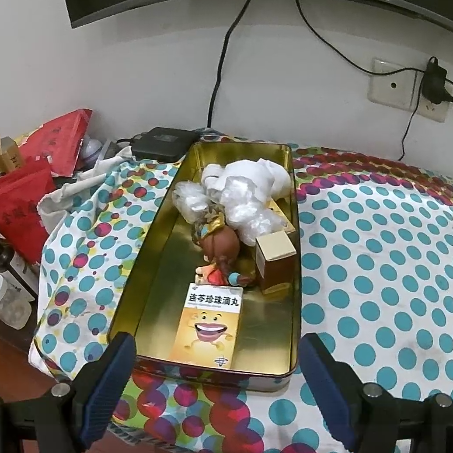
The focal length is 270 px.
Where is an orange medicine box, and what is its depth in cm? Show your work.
Position in the image: (207, 331)
Endpoints: (180, 318), (236, 331)
Size in pixels = sqrt((236 - 180)^2 + (331 - 318)^2) = 57 px
Physical size: about 5.0 cm
Depth = focal length * physical size / size in pixels = 270 * 5.0 / 57 = 23.7 cm
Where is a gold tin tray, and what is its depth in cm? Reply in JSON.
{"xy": [151, 301], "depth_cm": 28.0}
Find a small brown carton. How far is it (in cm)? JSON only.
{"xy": [275, 252], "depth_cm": 22.7}
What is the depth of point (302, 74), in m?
0.371
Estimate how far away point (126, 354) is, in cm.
10.0
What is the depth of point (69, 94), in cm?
48.0
